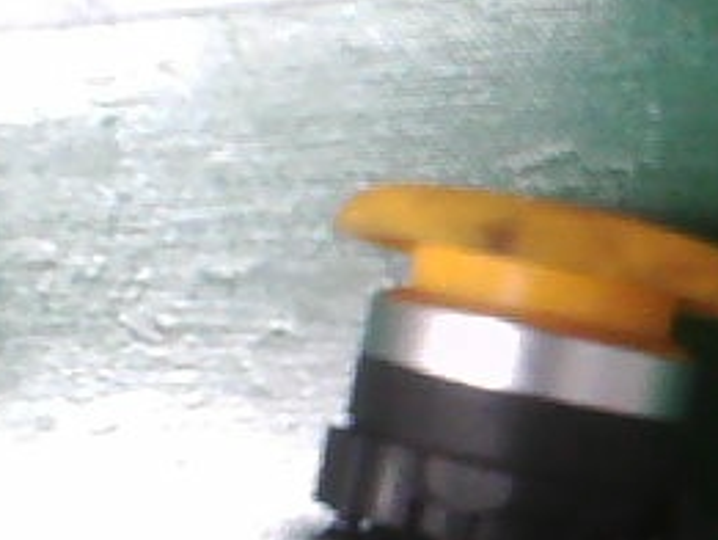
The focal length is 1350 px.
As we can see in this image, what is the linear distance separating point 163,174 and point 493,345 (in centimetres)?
6.4

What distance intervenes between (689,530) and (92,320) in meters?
0.07

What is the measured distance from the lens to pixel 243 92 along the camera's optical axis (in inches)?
5.93

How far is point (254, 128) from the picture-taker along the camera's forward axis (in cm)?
15.0

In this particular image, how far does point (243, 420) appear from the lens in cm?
14.6

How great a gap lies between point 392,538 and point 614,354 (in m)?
0.02

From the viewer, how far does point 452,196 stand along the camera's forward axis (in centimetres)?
10.5

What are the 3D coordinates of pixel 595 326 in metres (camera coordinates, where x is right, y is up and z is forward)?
(0.018, -0.004, 0.101)

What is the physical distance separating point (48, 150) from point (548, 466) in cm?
8.1

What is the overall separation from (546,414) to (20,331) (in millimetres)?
76

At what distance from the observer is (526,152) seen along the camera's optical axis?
5.65 inches

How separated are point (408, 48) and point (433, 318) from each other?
0.178 ft

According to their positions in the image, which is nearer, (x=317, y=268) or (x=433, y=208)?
(x=433, y=208)

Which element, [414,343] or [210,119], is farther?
[210,119]

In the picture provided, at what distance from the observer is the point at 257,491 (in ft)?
0.48

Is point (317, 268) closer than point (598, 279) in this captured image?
No

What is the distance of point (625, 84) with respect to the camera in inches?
5.60

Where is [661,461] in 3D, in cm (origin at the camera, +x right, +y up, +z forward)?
(2.2, -1.4, 10.0)

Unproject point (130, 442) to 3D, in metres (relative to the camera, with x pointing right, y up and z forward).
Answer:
(-0.025, -0.019, 0.149)

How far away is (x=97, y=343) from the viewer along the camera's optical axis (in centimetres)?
15.1

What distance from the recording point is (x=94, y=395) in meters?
0.15
